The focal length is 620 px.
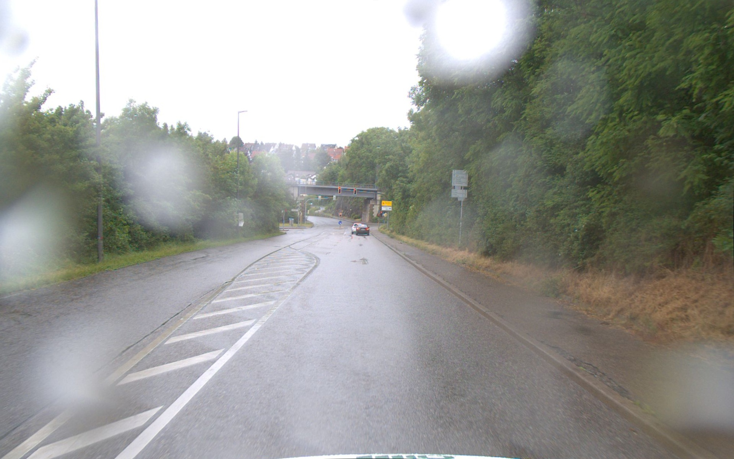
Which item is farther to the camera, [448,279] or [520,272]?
[520,272]

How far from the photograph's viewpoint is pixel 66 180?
2090cm

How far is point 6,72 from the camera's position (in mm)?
18179

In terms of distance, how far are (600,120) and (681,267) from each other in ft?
11.2

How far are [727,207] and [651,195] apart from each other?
217cm

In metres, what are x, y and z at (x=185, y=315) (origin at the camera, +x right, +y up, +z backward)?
(-3.18, -1.45, -10.49)

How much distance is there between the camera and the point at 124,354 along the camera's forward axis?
23.9ft

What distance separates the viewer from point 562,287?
46.5 ft

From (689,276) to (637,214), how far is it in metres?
1.75

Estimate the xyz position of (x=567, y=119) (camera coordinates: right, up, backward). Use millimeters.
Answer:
(4332, 2261, -13737)

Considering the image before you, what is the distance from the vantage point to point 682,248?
10.5m

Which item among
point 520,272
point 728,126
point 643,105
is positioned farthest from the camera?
point 520,272

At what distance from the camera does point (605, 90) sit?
482 inches

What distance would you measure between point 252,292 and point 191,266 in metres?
8.81

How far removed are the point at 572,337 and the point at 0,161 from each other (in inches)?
694

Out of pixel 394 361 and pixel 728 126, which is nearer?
pixel 394 361

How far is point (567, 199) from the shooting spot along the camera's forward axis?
14.7m

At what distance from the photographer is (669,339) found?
8429mm

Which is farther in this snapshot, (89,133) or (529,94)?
(89,133)

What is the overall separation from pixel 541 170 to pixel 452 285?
4.46 metres

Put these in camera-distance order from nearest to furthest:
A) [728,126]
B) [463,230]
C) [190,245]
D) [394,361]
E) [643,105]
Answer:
[394,361], [728,126], [643,105], [463,230], [190,245]

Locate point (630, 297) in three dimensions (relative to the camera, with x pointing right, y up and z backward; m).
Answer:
(4.58, -1.21, -10.99)

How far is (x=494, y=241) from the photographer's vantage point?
2184 cm
